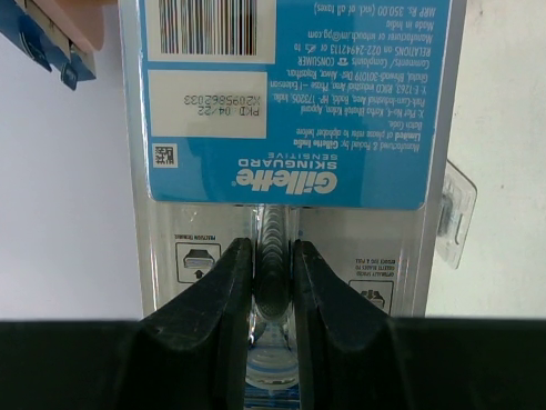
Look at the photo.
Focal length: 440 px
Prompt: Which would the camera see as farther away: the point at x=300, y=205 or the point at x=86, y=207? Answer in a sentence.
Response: My answer is the point at x=86, y=207.

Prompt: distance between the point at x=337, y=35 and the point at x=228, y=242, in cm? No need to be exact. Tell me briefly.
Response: Best guess: 7 cm.

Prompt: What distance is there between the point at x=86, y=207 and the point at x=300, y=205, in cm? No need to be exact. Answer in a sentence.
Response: I'd say 58 cm.

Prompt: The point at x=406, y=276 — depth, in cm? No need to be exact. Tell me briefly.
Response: Somewhere near 16 cm.

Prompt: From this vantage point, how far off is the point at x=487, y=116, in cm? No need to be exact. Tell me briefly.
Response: Roughly 37 cm.

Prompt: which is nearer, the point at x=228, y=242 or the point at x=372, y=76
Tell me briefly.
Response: Going with the point at x=372, y=76.

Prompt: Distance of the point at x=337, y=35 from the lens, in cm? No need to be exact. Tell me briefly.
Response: Maybe 11 cm.

